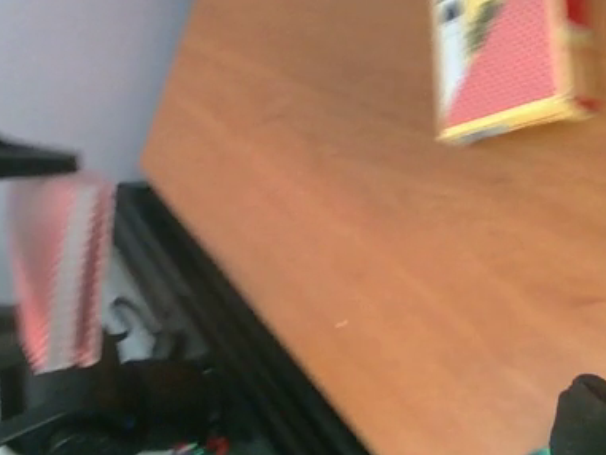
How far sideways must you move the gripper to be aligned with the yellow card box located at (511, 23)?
Right: 4.3 in.
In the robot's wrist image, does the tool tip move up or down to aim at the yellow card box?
Up.
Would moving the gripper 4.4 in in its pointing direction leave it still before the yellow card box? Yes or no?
Yes.
